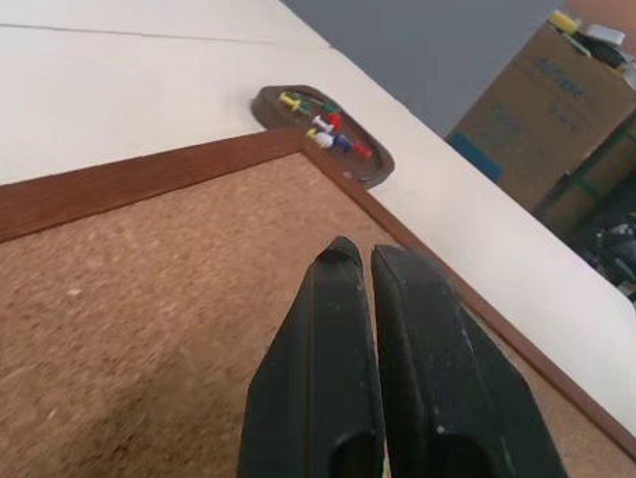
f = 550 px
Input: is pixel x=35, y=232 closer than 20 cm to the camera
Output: Yes.
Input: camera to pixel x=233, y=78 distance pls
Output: 35.0 cm.
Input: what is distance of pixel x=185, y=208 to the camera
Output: 19.8 cm.
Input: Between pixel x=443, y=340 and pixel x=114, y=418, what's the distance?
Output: 8.8 cm.
